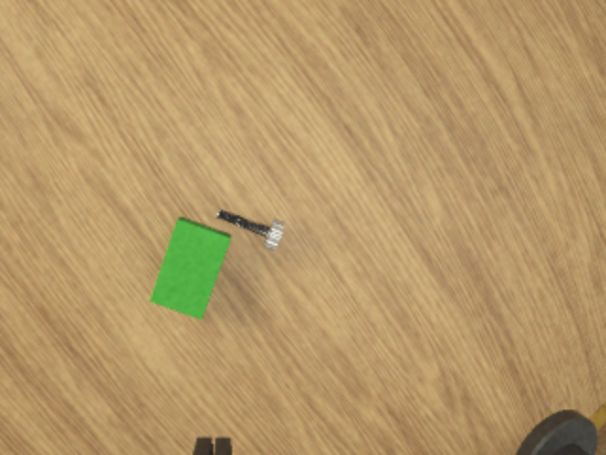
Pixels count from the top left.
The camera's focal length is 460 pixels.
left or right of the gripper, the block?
left

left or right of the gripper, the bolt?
right

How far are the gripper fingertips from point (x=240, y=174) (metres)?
0.185 m

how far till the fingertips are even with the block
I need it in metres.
0.143 m

